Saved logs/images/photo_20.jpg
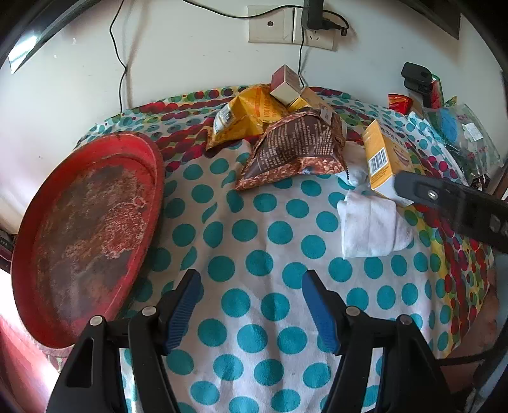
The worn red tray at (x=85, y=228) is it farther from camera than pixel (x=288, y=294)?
Yes
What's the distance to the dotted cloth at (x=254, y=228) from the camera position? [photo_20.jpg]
The camera is 18.6cm from the dotted cloth at (x=254, y=228).
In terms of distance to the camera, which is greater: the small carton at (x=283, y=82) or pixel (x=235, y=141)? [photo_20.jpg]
Looks like pixel (x=235, y=141).
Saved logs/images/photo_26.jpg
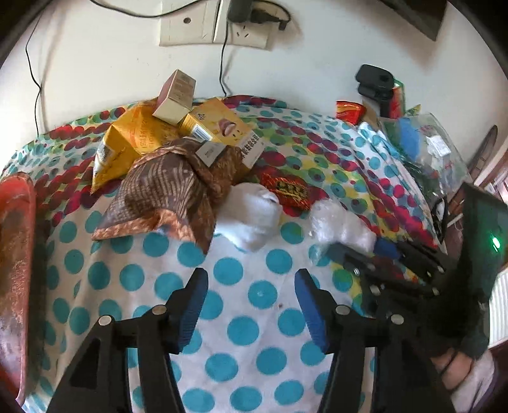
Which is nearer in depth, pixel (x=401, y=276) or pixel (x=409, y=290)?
Pixel (x=409, y=290) is closest.
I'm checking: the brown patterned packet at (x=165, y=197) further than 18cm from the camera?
No
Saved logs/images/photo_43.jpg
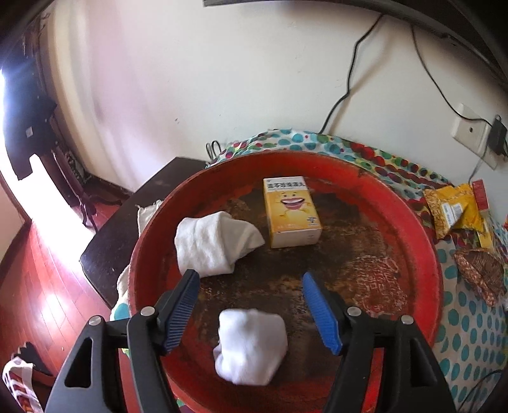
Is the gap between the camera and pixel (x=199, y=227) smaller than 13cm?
No
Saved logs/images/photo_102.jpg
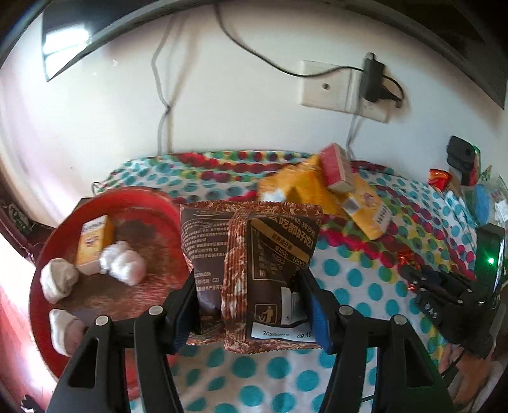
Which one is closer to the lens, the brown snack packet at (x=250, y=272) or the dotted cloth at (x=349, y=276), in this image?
It's the brown snack packet.
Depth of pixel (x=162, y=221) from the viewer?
Roughly 27.4cm.
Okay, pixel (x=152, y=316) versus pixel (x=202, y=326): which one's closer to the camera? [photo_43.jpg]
The nearer one is pixel (x=152, y=316).
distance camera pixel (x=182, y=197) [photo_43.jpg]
Pixel (x=182, y=197) sits about 22.8cm away.
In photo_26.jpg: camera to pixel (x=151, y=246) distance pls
It's 15.4cm away.
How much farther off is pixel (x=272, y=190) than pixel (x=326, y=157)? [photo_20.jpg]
Just about 5.6cm.
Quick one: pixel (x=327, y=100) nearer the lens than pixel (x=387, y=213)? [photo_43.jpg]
No
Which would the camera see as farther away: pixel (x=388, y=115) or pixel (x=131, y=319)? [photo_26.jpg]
Pixel (x=388, y=115), it's more distant.
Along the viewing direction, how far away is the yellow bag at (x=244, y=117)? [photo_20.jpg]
The depth is 23.0cm.
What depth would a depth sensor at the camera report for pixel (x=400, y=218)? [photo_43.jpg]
It's about 19.9cm away.
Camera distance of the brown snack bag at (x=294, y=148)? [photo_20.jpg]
Maybe 17.2cm.
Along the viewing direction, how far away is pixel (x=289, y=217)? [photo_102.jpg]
9.6cm.
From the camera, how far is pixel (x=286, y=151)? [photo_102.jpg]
The camera is 36.4cm from pixel (x=286, y=151).
